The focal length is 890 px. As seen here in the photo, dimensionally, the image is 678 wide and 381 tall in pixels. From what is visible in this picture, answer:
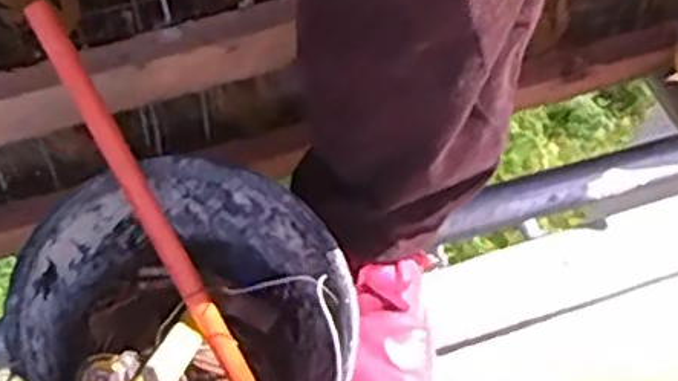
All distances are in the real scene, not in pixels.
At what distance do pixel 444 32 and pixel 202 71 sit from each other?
357 mm

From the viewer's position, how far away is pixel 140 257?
81.8 cm

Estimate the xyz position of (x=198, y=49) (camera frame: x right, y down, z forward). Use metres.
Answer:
(-0.127, -0.127, 0.807)

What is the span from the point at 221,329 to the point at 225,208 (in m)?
0.10

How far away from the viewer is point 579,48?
105.8 centimetres

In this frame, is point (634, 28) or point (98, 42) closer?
point (98, 42)

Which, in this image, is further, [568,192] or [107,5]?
[568,192]

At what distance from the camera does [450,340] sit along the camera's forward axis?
87.0 cm

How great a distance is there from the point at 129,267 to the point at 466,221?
346 mm

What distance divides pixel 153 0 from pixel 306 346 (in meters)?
0.34

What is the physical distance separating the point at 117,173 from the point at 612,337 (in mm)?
487

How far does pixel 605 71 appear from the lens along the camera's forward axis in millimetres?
1078

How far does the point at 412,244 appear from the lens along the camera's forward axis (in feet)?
2.67

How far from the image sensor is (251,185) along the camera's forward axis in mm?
733

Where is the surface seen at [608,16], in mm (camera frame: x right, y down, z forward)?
(306, -198, 1052)

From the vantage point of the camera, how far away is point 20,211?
0.94 metres

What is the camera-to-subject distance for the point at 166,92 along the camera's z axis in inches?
32.51

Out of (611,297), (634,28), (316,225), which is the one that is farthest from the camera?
(634,28)

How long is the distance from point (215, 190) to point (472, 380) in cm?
29.5

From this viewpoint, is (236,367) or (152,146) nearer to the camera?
(236,367)

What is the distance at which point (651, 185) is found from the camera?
98.1 cm

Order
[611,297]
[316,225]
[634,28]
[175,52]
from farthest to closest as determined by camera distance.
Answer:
[634,28] → [611,297] → [175,52] → [316,225]

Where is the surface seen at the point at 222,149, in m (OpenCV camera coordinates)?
(-0.128, -0.045, 0.978)
